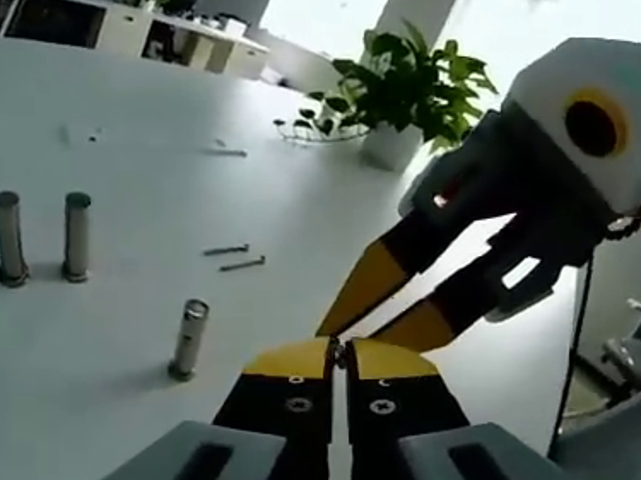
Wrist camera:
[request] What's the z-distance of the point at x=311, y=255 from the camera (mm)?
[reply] Around 407mm.
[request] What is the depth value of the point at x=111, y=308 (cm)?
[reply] It's 22.7cm away.
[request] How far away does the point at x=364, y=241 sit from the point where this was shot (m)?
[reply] Its depth is about 0.489m.
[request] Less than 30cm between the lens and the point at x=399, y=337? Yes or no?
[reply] yes
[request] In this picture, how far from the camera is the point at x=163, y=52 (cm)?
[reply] About 352.4cm.
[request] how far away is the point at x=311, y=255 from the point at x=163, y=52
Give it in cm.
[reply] 421.3cm
